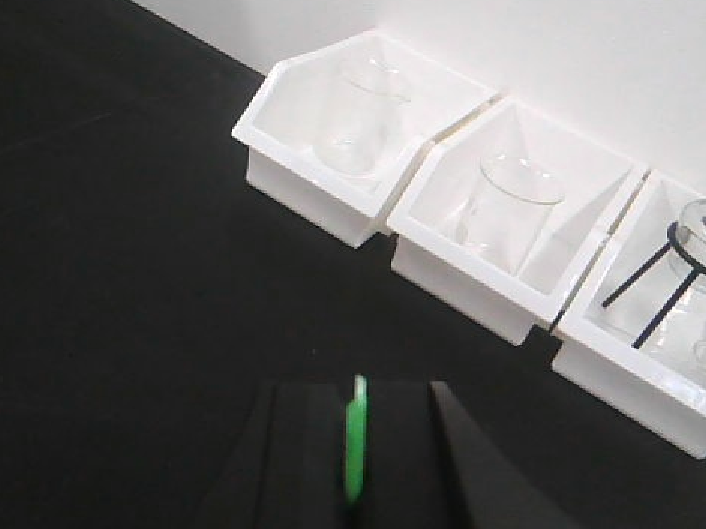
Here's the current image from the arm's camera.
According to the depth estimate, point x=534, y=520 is three inches from the camera.
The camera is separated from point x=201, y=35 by thirty-six inches.
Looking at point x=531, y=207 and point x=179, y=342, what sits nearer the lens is point x=179, y=342.
